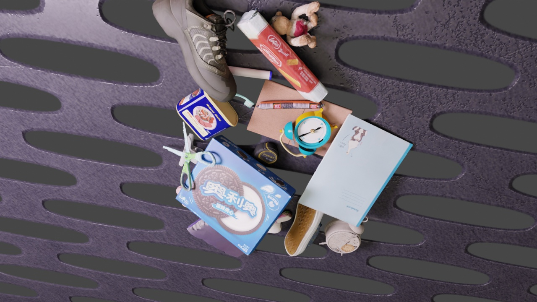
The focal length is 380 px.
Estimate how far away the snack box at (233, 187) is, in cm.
94.6
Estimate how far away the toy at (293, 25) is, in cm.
74.8
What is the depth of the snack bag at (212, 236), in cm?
110.0
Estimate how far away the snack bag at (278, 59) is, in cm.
77.6
